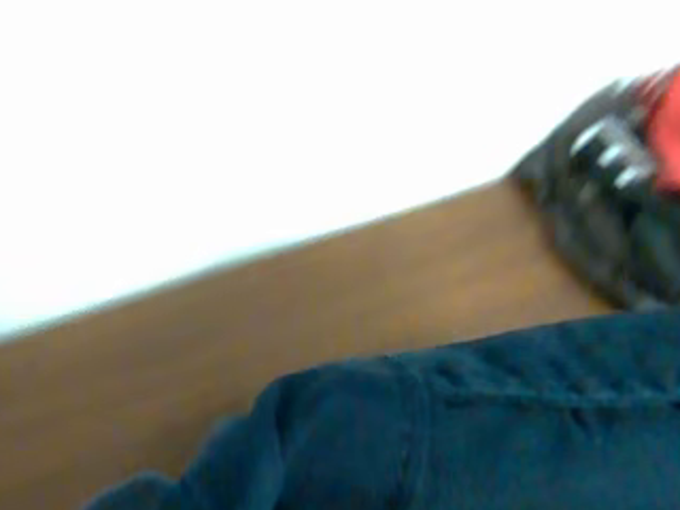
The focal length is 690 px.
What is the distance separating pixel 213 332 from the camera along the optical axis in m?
0.662

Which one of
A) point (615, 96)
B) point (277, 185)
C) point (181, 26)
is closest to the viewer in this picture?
point (181, 26)

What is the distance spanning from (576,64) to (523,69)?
7.0cm

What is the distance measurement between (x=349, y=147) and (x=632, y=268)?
0.970 feet

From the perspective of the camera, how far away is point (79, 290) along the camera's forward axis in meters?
0.646

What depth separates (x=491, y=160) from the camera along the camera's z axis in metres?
0.802

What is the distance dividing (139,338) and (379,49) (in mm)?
344

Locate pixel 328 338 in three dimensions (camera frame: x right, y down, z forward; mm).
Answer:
(-13, 82, 670)

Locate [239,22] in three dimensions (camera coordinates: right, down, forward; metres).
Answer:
(-0.076, -0.172, 0.513)

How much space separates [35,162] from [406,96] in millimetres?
338

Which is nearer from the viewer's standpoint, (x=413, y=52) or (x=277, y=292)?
(x=413, y=52)

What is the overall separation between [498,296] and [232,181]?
0.292m

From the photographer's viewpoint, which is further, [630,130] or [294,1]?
[630,130]

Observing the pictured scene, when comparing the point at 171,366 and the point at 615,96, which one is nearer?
the point at 171,366

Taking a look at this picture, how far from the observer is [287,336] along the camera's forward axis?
668 mm

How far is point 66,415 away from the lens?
0.593 metres

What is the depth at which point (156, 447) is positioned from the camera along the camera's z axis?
58.2cm

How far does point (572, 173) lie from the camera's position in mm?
777

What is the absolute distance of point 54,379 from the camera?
0.614 meters

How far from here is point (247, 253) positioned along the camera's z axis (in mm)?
726

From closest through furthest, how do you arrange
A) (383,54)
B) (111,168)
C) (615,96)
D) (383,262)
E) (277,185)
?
(111,168), (383,54), (277,185), (383,262), (615,96)

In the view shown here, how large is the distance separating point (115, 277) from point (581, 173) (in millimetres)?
496

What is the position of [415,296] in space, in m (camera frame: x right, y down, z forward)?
(0.073, 0.043, 0.711)
